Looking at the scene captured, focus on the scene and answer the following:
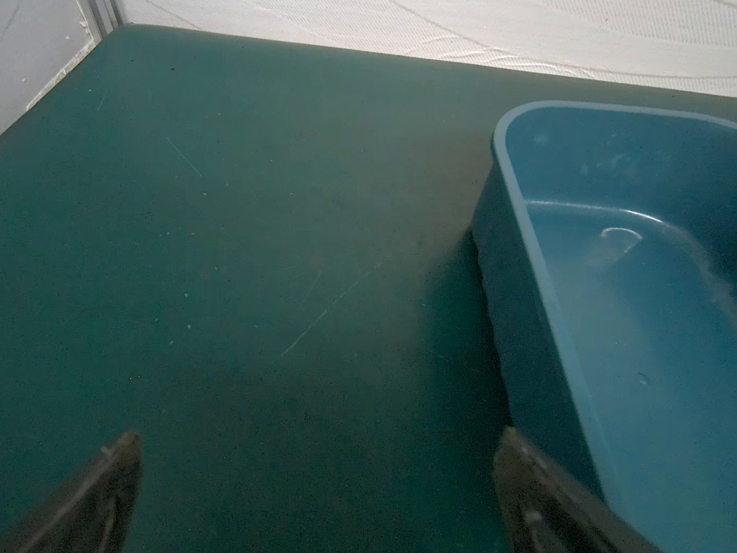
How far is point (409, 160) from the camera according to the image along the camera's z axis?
0.27m

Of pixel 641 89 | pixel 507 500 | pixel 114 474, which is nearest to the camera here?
pixel 114 474

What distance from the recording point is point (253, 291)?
0.19m

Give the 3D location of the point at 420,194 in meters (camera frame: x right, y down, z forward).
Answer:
(0.034, -0.053, 0.248)

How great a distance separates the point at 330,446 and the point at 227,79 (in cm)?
29.8

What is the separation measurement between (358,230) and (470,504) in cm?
13.8

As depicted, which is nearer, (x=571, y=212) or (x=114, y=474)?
(x=114, y=474)

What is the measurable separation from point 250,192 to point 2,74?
24.5cm

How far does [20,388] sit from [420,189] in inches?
9.58

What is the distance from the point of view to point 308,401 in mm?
164

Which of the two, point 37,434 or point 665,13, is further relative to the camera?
point 665,13

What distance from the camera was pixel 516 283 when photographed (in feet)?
0.53

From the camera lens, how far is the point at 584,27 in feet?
1.15

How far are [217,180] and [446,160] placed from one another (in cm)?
16.7

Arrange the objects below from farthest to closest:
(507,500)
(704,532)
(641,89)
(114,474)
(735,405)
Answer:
(641,89), (735,405), (704,532), (507,500), (114,474)

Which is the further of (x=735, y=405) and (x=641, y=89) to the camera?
(x=641, y=89)

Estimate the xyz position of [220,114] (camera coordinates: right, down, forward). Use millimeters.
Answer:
(-121, -124, 270)

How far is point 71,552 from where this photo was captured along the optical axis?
67 mm

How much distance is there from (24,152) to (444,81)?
35.6cm

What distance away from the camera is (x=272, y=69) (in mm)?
320

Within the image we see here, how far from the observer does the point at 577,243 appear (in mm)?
238

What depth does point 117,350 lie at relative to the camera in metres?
0.16

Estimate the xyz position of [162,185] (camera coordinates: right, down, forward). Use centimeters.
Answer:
(-13.9, -5.7, 22.1)
